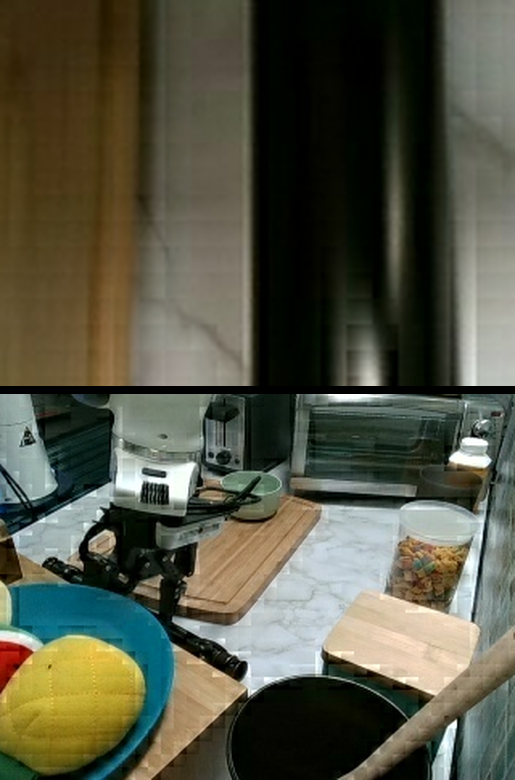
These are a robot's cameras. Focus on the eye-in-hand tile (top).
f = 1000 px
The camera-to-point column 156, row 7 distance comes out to 20 cm.
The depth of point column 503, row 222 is 19 cm.
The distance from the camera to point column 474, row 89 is 19 cm.
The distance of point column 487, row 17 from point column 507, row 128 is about 2 cm.
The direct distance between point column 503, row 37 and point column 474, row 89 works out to 1 cm.
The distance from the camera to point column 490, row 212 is 19 cm.
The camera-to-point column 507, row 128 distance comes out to 19 cm.
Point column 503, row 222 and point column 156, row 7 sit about 8 cm from each other.
